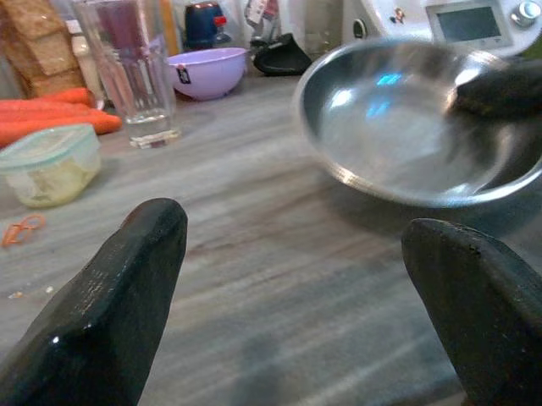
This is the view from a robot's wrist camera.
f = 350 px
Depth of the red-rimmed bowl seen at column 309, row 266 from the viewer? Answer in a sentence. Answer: I can't spot any red-rimmed bowl.
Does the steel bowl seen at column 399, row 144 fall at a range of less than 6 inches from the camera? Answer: no
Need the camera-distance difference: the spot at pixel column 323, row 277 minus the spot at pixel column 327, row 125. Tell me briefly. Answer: About -3 inches.
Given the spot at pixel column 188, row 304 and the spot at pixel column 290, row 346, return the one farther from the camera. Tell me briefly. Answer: the spot at pixel column 188, row 304
